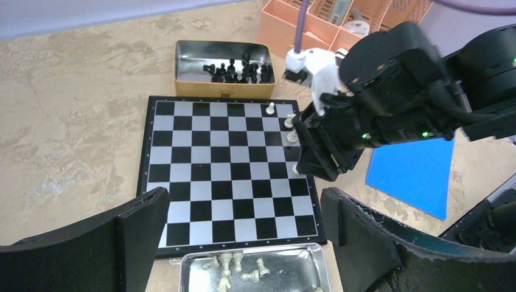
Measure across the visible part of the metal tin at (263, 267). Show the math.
True span ≈ 20.7 cm
Edges: (181, 267), (325, 267)
Span in the image = 325 - 181 = 144 px
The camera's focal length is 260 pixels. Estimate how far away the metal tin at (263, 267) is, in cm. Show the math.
Distance = focal length · true span / span in the image = 260 · 20.7 / 144 = 37.4 cm
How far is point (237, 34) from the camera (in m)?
0.625
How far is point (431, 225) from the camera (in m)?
0.465
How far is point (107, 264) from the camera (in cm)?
8.8
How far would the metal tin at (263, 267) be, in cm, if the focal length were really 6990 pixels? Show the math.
Distance = focal length · true span / span in the image = 6990 · 20.7 / 144 = 1004.8 cm
